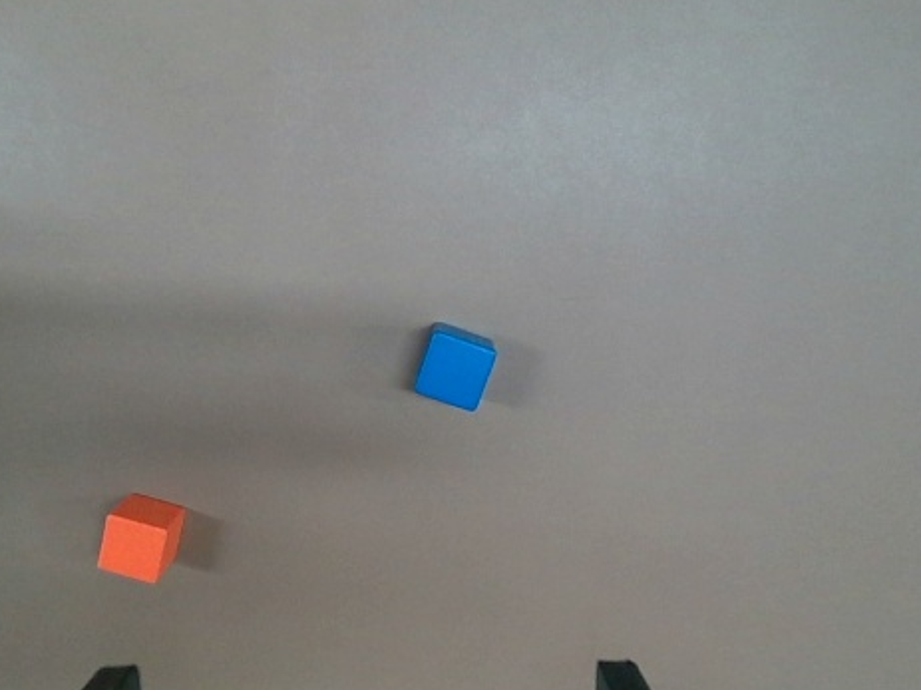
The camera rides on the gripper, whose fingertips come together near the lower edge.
<question>To aim the TCP right at the blue block at (458, 366), is that up or down in the image?
A. up
B. down</question>
<answer>A</answer>
<question>For alignment with the blue block at (458, 366), would you move the gripper left or right?
A. right
B. left</question>
<answer>A</answer>
<question>Looking at this photo, what's the depth of the blue block at (458, 366)?
A. 57.2 centimeters
B. 40.0 centimeters
C. 19.6 centimeters
D. 28.0 centimeters</question>
<answer>A</answer>
